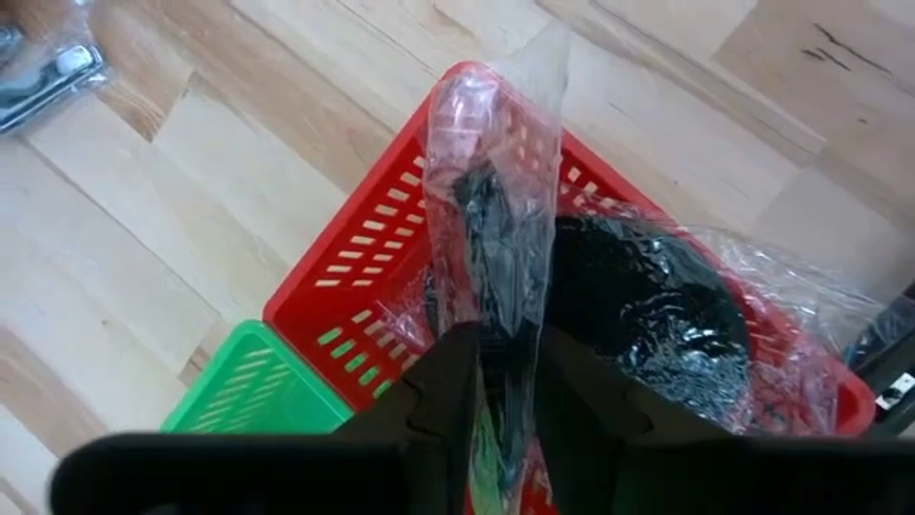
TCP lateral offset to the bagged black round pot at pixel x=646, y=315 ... 5cm right
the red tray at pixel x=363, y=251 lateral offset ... 5cm left
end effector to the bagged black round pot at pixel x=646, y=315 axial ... 3cm
